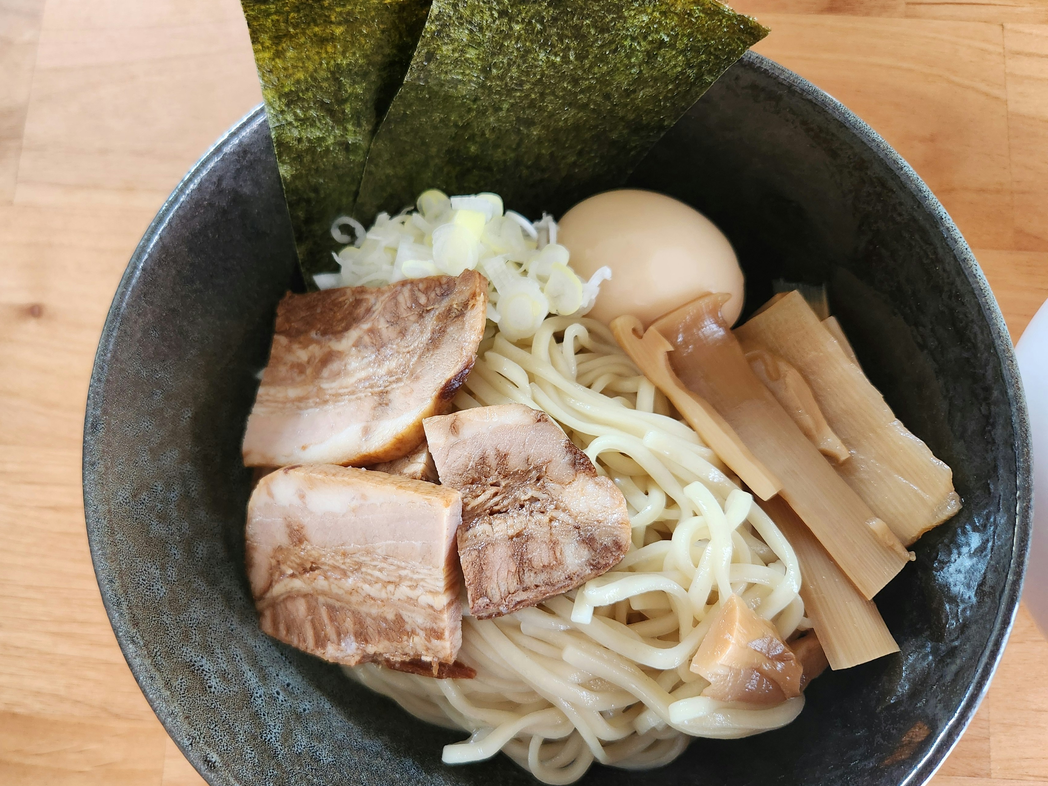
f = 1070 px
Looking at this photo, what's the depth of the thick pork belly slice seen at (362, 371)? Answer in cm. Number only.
25.4

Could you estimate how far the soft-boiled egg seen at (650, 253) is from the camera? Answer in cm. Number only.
25.5

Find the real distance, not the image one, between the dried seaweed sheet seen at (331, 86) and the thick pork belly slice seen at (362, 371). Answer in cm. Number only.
6.6

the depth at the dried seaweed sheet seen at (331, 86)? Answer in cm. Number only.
24.2

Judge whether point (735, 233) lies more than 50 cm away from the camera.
No.

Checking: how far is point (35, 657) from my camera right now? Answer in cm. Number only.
27.7

